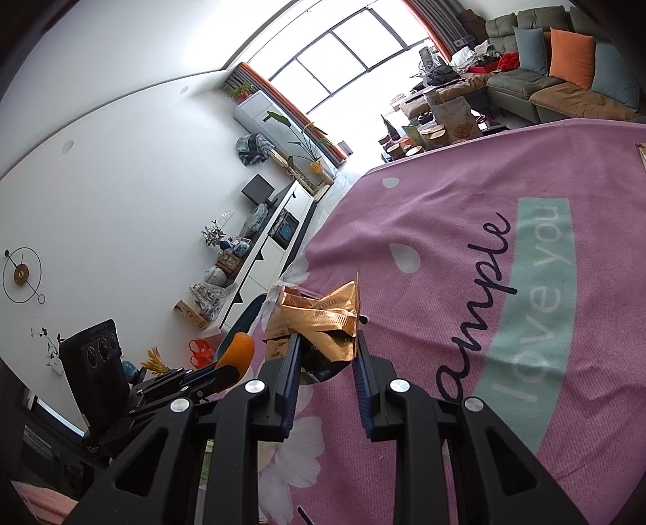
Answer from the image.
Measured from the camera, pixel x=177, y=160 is 80.4 inches away.
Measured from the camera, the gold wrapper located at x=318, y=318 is 4.8 inches away.
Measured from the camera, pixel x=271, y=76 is 131.6 inches away.
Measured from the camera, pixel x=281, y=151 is 118.9 inches away.
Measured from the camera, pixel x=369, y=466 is 4.4 inches away.
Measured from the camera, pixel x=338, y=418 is 5.9 inches away.
